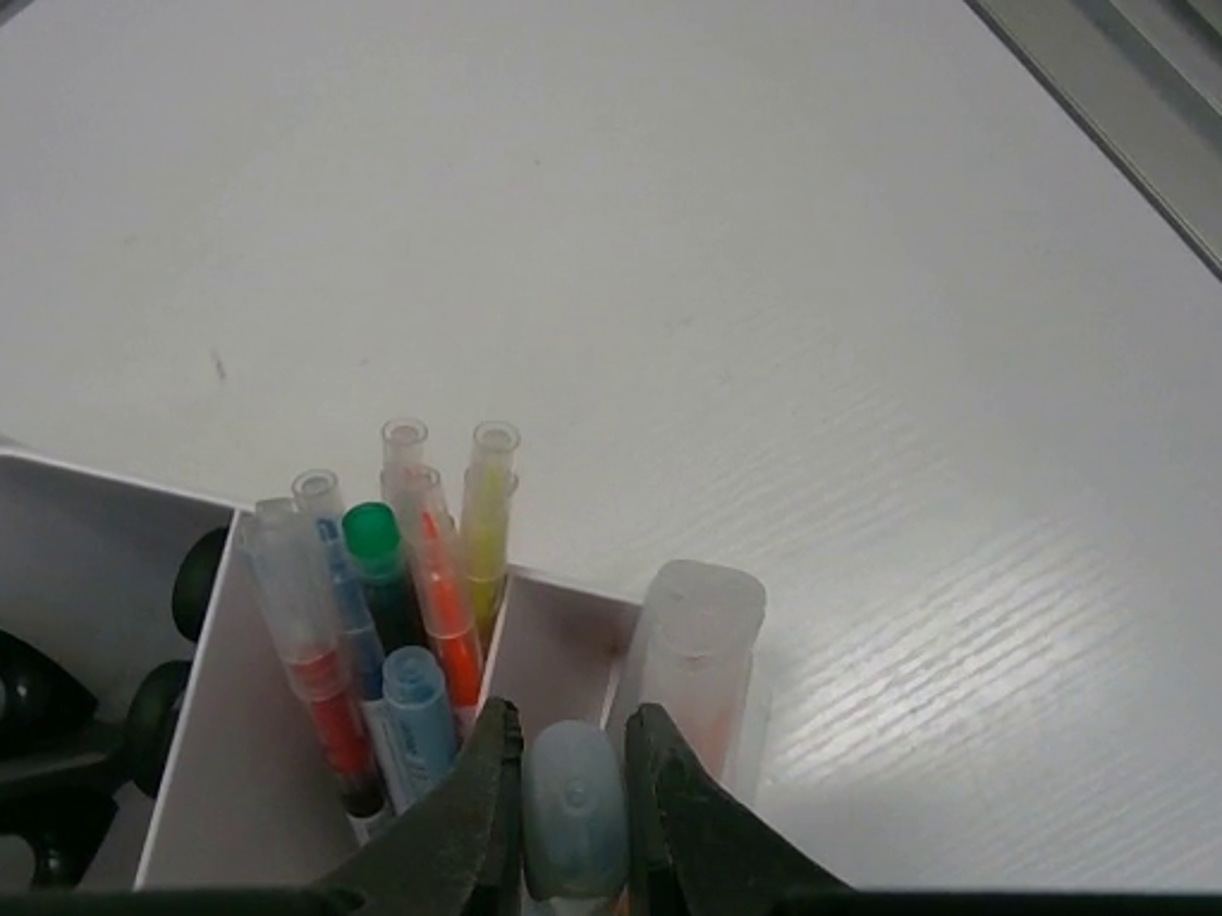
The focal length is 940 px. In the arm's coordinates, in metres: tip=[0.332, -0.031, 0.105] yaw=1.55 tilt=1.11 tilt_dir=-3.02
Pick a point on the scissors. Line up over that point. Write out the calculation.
Scissors: at (58, 811)
Where the gripper would land: (704, 765)
Gap right in the picture ≈ -0.108 m
Gap up in the picture ≈ -0.011 m
Picture right, in the arm's axes = (cos(yaw), sin(yaw)) = (cos(1.55), sin(1.55)) = (0.021, 1.000)
Picture up, in the arm's axes = (-sin(yaw), cos(yaw)) = (-1.000, 0.021)
Move = gap right × picture right + gap up × picture up = -0.108 × (0.021, 1.000) + (-0.011) × (-1.000, 0.021) = (0.009, -0.108) m
Target = tip + move = (0.332, -0.031) + (0.009, -0.108) = (0.341, -0.139) m
Distance to move = √(0.009² + (-0.108)²) = 0.108 m
Lined up to begin with (within 0.02 m)? 0.108 ≥ 0.02, so no
